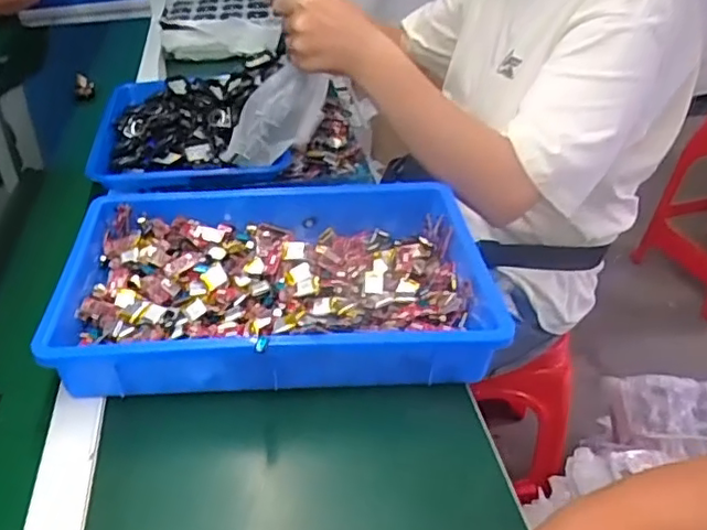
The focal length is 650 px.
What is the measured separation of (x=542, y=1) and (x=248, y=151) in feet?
1.245

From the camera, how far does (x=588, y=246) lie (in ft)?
2.949

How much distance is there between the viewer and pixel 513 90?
0.826 meters

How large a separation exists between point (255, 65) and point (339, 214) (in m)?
0.350

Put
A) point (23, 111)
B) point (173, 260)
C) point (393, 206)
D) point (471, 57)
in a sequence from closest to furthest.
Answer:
point (173, 260)
point (393, 206)
point (471, 57)
point (23, 111)

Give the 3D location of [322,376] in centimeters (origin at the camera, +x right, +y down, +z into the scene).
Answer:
(-2.5, 8.9, 51.8)

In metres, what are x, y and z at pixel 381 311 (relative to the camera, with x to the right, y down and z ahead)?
(0.022, 0.040, 0.569)

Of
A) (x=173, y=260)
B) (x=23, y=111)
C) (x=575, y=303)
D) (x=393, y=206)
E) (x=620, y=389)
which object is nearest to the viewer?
(x=173, y=260)

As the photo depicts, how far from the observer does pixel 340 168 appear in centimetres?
83.5

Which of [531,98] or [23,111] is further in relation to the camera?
[23,111]

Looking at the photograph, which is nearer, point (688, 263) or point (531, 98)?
point (531, 98)

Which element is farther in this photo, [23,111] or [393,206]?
[23,111]

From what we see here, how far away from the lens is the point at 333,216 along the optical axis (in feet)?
2.284

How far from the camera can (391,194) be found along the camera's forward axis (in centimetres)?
69.2

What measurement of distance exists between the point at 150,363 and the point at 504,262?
56.7 cm

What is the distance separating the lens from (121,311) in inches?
22.24

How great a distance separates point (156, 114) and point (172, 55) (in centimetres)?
31.1

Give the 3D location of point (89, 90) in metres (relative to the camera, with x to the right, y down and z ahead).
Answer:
(-0.433, -0.287, 1.039)

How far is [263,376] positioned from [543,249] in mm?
528

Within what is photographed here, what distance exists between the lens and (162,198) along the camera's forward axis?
655 millimetres

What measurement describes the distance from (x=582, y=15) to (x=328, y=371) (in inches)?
18.93

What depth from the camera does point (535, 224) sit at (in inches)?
34.06

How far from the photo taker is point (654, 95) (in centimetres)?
75.6
